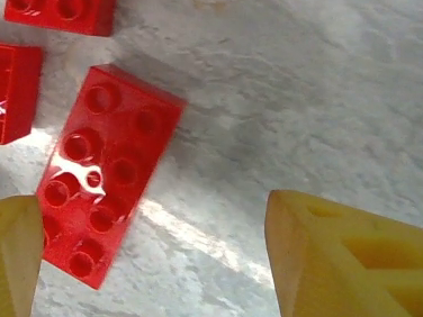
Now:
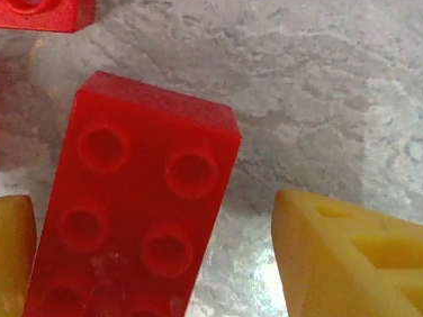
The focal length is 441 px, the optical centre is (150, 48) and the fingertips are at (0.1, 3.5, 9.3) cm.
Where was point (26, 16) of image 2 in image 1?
[67, 22]
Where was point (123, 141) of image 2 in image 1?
[110, 102]
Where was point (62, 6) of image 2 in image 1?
[88, 18]
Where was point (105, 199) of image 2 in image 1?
[96, 137]
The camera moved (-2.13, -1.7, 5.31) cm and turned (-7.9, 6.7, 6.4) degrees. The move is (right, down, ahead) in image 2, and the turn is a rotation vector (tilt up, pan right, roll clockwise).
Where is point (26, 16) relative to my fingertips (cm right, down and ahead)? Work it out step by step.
Match in image 1: (67, 22)
Lens distortion: small
Corrected for the turn = (67, 22) rotated by (7.9, -6.7, -6.4) degrees = (4, -29)
Disparity in y = -29 - 16 = -45 px
Pixels from centre = -29 - 48 = -77 px
Depth = (focal length × move down - pixels from centre × move ahead) / disparity = (441 × (-1.7) - (-77) × 5.31) / (-45) = (-749.7 - (-408.87)) / (-45) = -340.83 / (-45) = 7.6 cm
Right of the camera = (x - centre x) × depth / focal length = (26 - 150) × 7.6 / 441 = -2.1 cm
Down from the camera = (y - centre y) × depth / focal length = (16 - 48) × 7.6 / 441 = -0.6 cm
From the fingertips = (right, down, depth) - fingertips = (-2.1, -0.6, 7.6) - (0.1, 3.5, 9.3) = (-2.2, -4.1, -1.7) cm
Between the fingers? no
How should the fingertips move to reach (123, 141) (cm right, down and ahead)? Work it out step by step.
Match in image 1: (110, 102)
Lens distortion: small
Corrected for the turn = (110, 102) rotated by (7.9, -6.7, -6.4) degrees = (61, 48)
Disparity in y = 48 - 141 = -93 px
Pixels from centre = 48 - 48 = 0 px
Depth = (focal length × move down - pixels from centre × move ahead) / disparity = (441 × (-1.7) - 0 × 5.31) / (-93) = (-749.7 - 0) / (-93) = -749.7 / (-93) = 8.1 cm
Right of the camera = (x - centre x) × depth / focal length = (123 - 150) × 8.1 / 441 = -0.5 cm
Down from the camera = (y - centre y) × depth / focal length = (141 - 48) × 8.1 / 441 = 1.7 cm
From the fingertips = (right, down, depth) - fingertips = (-0.5, 1.7, 8.1) - (0.1, 3.5, 9.3) = (-0.6, -1.8, -1.2) cm
Between the fingers? no
